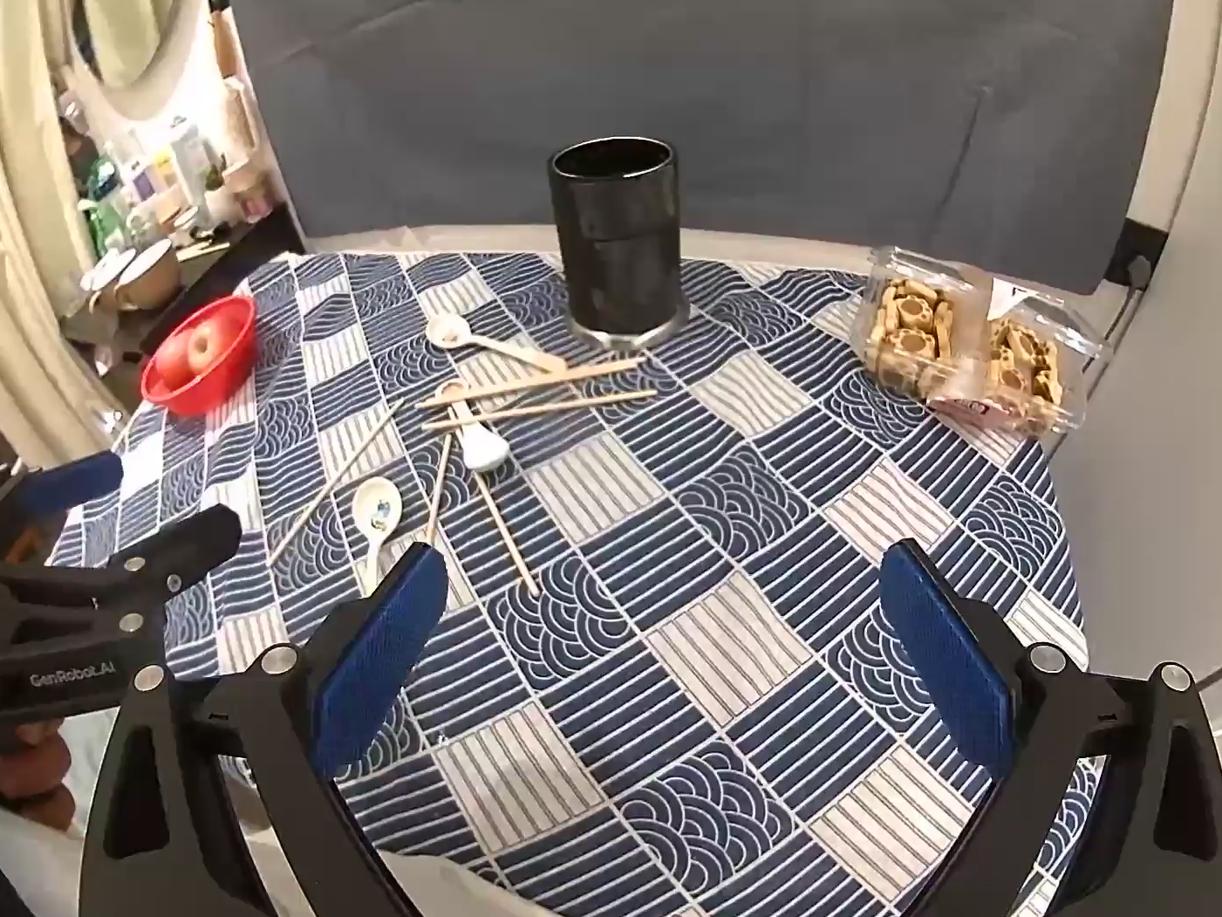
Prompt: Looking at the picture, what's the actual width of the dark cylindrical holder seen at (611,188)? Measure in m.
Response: It's about 0.097 meters across.

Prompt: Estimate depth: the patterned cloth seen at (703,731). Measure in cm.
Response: Maybe 25.2 centimeters.

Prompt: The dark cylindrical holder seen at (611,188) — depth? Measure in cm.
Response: Estimated at 37.0 centimeters.

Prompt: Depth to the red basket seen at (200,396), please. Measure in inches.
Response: That's 16.3 inches.

